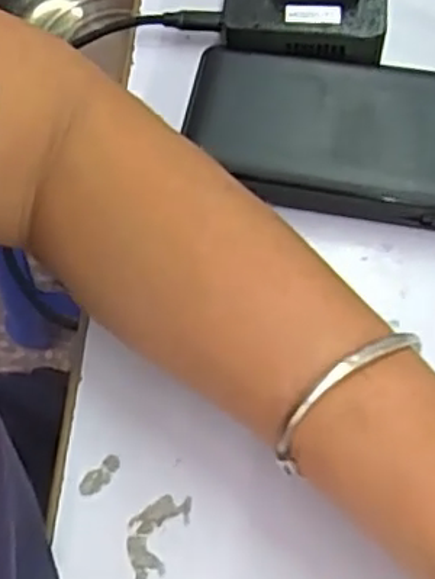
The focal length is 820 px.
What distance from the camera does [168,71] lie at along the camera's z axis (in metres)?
0.425

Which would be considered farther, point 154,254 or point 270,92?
point 270,92

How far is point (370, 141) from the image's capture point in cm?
34.9

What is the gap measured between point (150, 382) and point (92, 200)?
9.1 cm

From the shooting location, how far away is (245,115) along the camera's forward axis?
0.358 m

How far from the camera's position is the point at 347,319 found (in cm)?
27.2

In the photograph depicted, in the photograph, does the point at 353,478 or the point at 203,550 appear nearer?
the point at 353,478

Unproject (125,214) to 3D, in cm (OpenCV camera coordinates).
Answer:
(-3.1, -2.6, 27.4)

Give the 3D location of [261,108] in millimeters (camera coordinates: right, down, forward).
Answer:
(20, -81, 360)

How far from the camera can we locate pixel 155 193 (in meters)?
0.275

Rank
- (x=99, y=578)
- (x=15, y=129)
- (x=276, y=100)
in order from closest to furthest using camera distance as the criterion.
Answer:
(x=15, y=129) → (x=99, y=578) → (x=276, y=100)

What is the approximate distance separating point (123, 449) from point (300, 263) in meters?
0.109

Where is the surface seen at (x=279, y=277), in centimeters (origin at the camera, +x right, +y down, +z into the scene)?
(2.0, -0.4, 27.0)

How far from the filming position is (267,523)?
1.030 feet

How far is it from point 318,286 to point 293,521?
0.095 metres

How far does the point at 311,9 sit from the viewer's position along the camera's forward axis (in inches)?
14.78

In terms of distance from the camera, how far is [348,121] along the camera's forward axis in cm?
35.4

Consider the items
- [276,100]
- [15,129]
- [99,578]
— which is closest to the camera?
[15,129]

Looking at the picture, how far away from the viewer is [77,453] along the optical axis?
0.327 m

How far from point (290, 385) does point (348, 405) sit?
0.062 feet

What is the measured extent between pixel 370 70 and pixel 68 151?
0.167 metres

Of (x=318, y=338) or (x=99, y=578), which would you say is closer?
(x=318, y=338)
